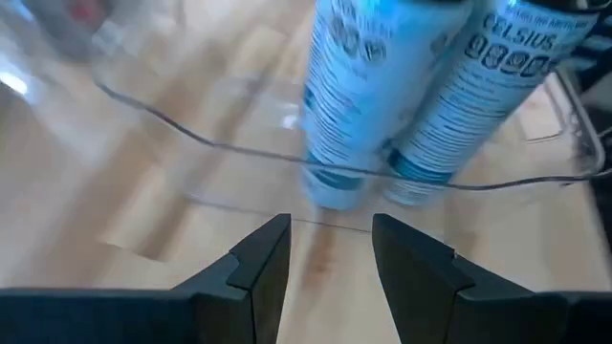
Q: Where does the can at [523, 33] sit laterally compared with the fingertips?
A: Roughly 0.074 m right.
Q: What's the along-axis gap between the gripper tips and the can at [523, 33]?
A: Looks like 0.036 m.
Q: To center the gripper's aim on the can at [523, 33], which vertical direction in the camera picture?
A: Shift up.
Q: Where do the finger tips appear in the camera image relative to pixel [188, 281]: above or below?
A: In the camera image, the finger tips are above pixel [188, 281].
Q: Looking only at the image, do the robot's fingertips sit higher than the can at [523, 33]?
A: No.
